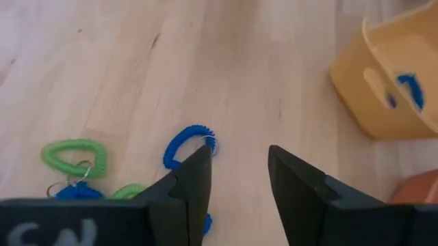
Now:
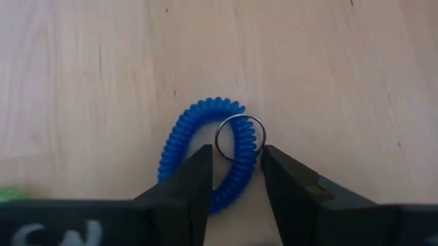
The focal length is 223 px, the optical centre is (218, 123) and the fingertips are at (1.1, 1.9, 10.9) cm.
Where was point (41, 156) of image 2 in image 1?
[118, 138]
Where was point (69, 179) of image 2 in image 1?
[126, 154]
